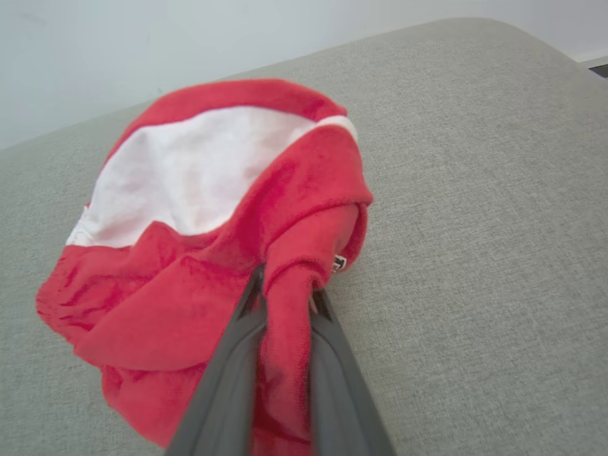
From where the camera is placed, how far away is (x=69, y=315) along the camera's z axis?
11.1 cm

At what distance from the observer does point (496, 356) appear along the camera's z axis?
13.7 centimetres

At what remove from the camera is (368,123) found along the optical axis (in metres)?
0.239

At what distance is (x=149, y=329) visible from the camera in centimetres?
9.2

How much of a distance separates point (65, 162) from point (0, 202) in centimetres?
6.5

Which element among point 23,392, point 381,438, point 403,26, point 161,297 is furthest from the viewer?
point 403,26

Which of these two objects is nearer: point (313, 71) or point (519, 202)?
point (519, 202)

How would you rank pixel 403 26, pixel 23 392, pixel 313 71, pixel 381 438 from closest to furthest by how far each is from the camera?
pixel 381 438 < pixel 23 392 < pixel 313 71 < pixel 403 26

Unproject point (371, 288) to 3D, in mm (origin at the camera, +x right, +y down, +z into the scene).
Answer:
(34, 31, 163)

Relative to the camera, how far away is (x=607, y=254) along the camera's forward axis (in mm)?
155

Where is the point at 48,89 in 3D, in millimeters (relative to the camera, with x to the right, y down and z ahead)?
(-468, -254, 530)

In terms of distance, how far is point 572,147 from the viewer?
197 mm

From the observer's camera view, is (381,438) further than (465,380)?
No

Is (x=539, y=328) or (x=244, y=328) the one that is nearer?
(x=244, y=328)

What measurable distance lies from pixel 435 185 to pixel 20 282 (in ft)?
0.920

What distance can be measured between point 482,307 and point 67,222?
0.908 ft

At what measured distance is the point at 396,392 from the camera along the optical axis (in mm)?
136

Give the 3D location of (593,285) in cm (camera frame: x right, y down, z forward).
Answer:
(13.5, 2.7, 14.9)

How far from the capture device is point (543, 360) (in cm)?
13.5

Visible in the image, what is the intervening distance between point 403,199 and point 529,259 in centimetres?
7.0

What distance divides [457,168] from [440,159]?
0.040ft

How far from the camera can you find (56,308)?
0.369 ft

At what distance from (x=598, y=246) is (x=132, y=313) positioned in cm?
21.1
